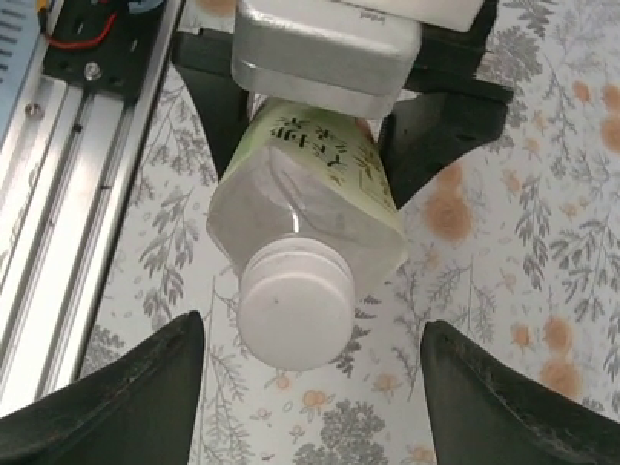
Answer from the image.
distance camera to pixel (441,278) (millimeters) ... 502
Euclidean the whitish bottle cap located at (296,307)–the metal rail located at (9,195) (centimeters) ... 34.4
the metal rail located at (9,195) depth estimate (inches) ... 16.6
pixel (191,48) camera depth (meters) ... 0.188
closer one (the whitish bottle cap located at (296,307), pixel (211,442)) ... whitish bottle cap located at (296,307)
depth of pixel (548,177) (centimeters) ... 56.2
